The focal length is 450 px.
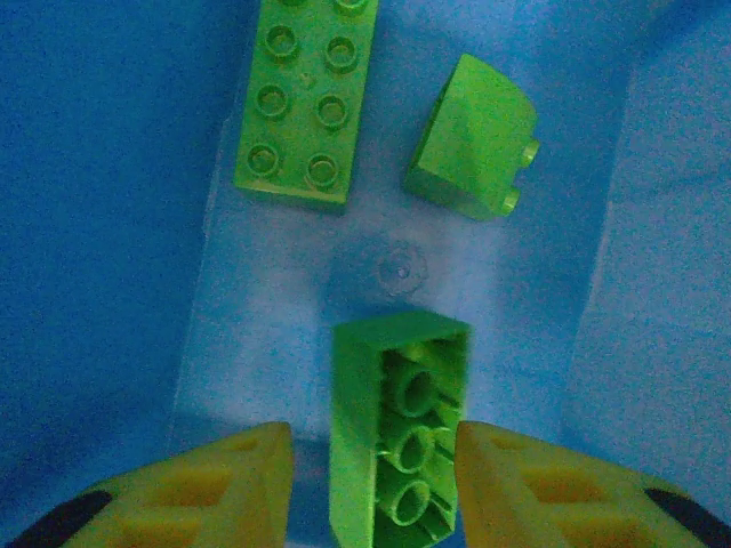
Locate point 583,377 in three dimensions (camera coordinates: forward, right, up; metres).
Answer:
(0.138, 0.067, -0.031)

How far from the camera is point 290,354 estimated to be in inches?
5.55

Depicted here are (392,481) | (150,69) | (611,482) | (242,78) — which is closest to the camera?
(611,482)

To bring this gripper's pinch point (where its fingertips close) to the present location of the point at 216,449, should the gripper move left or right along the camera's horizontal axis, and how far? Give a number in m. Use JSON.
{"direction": "left", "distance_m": 0.027}

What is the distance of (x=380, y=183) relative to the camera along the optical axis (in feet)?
0.464

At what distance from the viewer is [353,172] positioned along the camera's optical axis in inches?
5.52

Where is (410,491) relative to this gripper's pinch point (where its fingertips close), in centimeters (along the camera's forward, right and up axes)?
(2.9, 1.0, -2.4)

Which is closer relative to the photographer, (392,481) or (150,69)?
(150,69)

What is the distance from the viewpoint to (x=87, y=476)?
0.100 metres

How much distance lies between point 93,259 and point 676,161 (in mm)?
140

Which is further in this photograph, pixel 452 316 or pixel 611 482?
pixel 452 316

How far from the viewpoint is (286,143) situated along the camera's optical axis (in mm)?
120

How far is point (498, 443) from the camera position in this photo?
0.080m

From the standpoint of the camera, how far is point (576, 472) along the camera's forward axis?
6.9cm

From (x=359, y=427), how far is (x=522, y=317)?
0.220 feet

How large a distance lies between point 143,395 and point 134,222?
0.159ft

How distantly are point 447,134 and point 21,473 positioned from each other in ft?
0.377

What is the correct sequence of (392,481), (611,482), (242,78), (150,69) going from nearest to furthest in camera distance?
(611,482) < (150,69) < (392,481) < (242,78)

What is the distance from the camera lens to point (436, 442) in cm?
12.3

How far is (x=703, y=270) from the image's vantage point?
0.328ft

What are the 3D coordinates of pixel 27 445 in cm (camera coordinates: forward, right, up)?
(8.0, -6.1, -3.0)

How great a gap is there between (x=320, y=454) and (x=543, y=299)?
88 millimetres

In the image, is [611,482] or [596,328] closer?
[611,482]

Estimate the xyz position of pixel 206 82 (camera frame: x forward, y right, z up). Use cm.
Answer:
(11.9, -4.3, 5.2)

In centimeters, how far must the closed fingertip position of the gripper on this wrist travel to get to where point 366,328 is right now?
3.6

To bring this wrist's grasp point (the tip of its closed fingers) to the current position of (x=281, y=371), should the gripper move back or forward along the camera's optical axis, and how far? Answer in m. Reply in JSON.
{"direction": "forward", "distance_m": 0.048}

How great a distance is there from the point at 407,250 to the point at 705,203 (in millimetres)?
78
